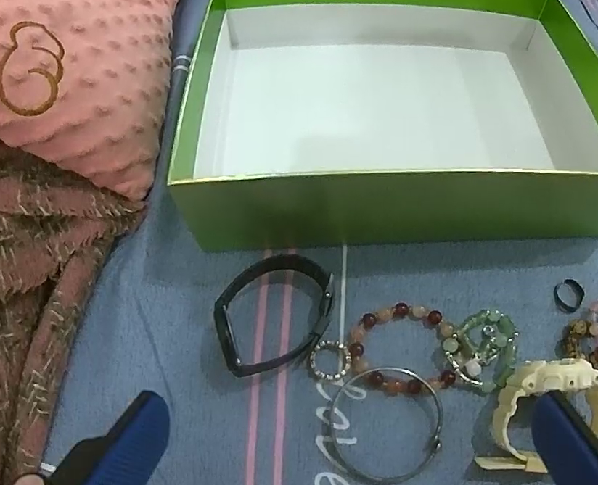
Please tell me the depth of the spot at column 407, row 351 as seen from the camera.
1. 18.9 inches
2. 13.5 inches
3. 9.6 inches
3
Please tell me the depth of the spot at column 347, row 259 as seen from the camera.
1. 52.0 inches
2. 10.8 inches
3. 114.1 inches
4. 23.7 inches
2
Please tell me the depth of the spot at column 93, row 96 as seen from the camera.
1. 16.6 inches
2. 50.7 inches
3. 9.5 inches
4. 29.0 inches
3
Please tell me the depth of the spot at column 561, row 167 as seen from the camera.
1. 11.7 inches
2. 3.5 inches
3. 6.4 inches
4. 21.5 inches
1
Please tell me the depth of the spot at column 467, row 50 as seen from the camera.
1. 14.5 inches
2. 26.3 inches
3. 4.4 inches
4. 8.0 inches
1
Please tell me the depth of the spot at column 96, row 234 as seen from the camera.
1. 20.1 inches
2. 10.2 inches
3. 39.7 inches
2
